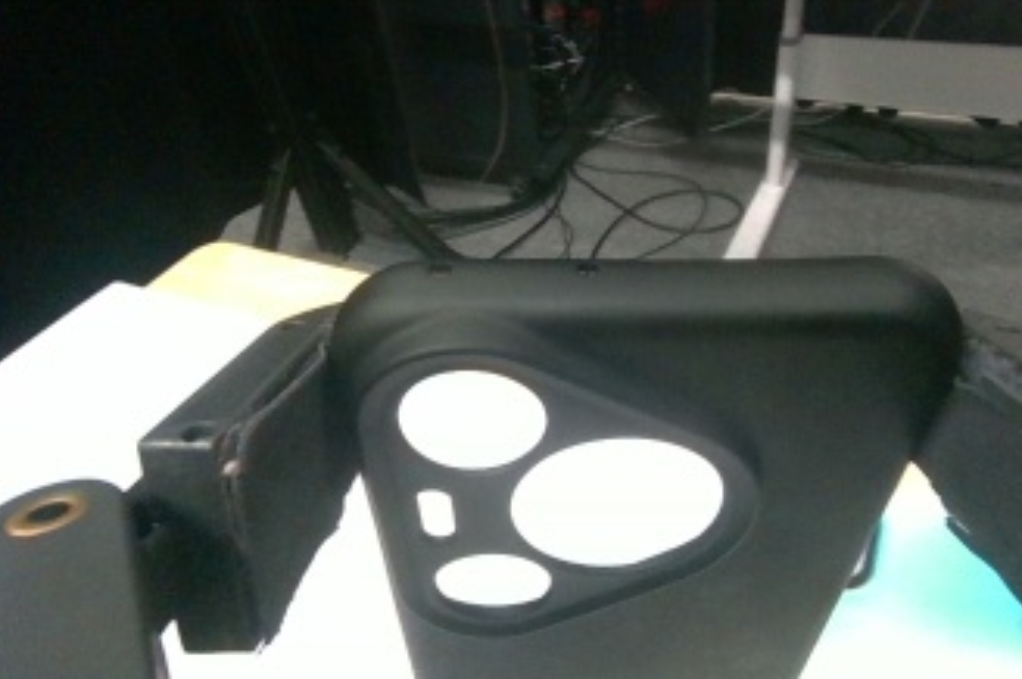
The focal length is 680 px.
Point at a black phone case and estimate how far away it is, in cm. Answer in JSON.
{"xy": [640, 459], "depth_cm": 8.5}
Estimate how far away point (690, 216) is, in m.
1.684
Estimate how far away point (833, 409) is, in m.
0.083
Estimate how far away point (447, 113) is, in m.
1.627
